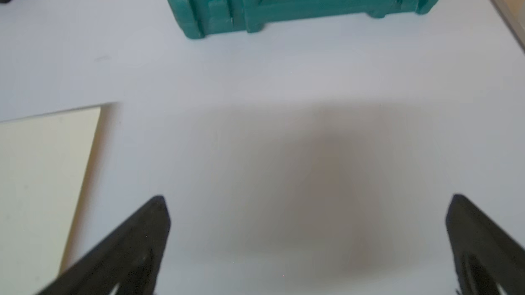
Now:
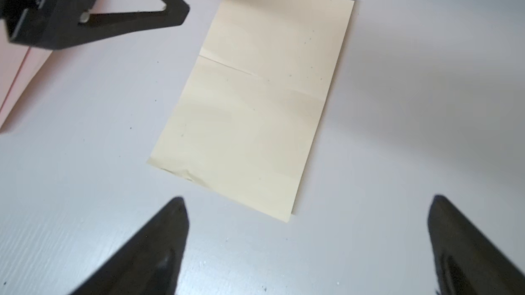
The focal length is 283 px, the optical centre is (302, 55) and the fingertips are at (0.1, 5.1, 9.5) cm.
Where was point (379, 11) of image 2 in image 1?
[150, 102]
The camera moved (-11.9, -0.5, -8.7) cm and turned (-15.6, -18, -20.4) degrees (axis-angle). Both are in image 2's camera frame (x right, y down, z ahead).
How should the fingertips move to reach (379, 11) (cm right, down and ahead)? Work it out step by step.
Match in image 1: (150, 102)
Lens distortion: small
With the camera's turn undone = (150, 102) rotated by (15.6, 18, 20.4) degrees = (255, -11)
Shift in x = 255 - 379 = -124 px
Pixels from centre = 255 - 302 = -47 px
Depth = (focal length * move right - pixels from centre * move ahead) / shift = (283 * (-11.9) - (-47) * (-8.7)) / (-124) = (-3367.7 - 408.9) / (-124) = -3776.6 / (-124) = 30.5 cm
Right of the camera ≈ 8.3 cm
Down from the camera ≈ -4.5 cm
Offset = (right, down, depth) - fingertips = (8.3, -4.5, 30.5) - (0.1, 5.1, 9.5) = (8.2, -9.6, 21.0) cm
Between the fingers? no
